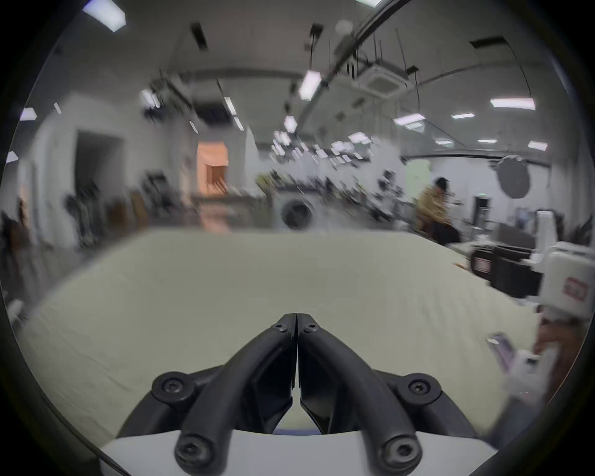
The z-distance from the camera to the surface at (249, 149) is 6.18 m.
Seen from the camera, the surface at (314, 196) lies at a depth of 2.09 m.
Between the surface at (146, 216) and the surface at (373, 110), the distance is 8.71 m.
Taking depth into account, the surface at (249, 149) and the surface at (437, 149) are 9.80 m apart.
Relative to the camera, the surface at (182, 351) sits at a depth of 0.23 m.
